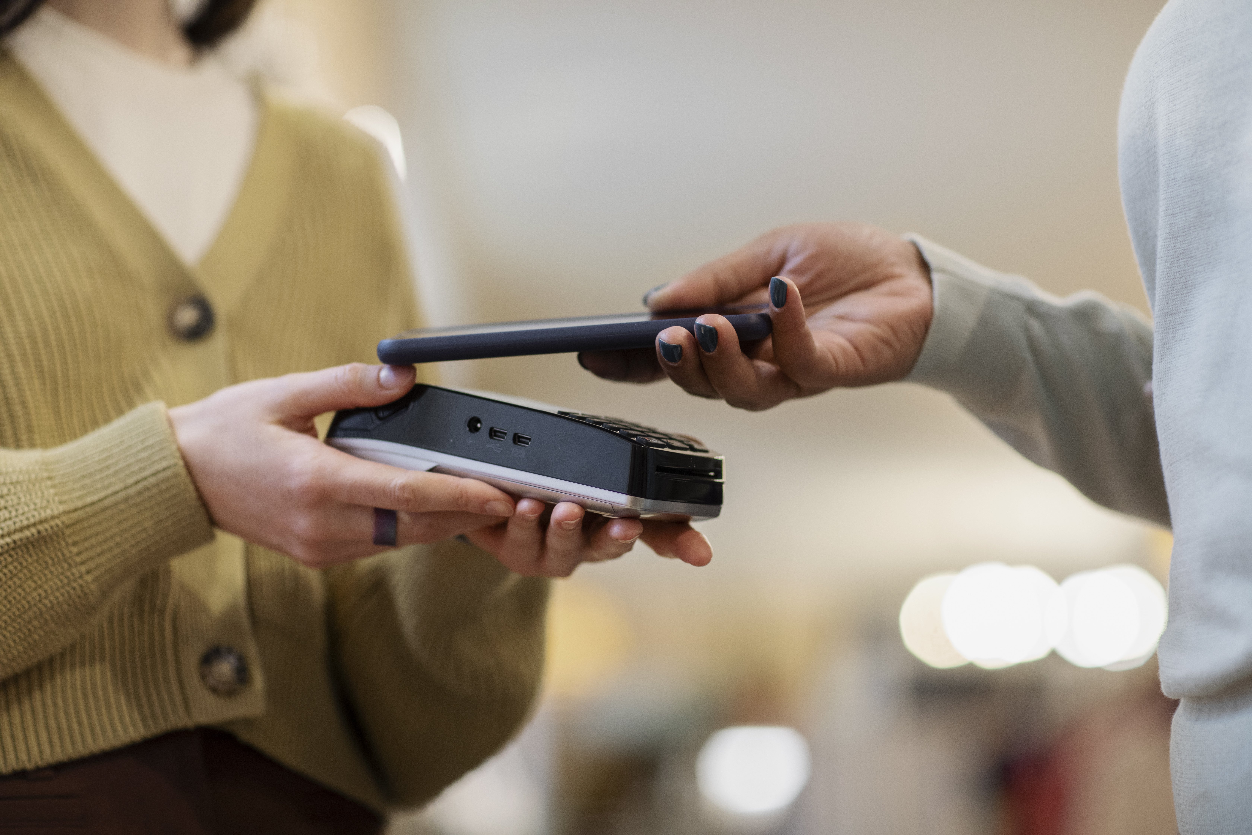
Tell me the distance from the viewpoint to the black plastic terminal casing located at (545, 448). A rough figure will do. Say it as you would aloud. Forty-eight centimetres
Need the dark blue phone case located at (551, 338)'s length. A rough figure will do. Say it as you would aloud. Fifteen centimetres
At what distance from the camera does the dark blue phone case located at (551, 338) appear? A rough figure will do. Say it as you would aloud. Fifty centimetres
